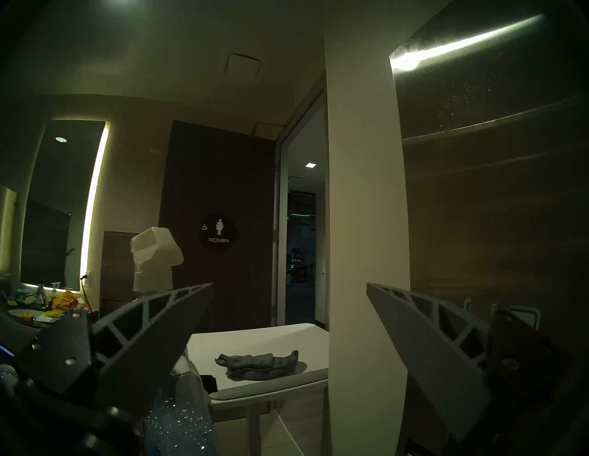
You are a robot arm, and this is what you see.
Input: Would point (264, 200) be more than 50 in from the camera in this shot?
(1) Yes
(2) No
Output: 1
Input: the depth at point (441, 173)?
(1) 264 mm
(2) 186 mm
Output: 1
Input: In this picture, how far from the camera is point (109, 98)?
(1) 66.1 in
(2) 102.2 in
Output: 1
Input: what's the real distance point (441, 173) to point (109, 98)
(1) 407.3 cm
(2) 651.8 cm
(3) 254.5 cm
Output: 3
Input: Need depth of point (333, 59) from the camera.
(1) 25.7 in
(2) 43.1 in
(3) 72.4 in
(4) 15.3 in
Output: 1
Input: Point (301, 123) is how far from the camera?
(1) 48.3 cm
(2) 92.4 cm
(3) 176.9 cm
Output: 3
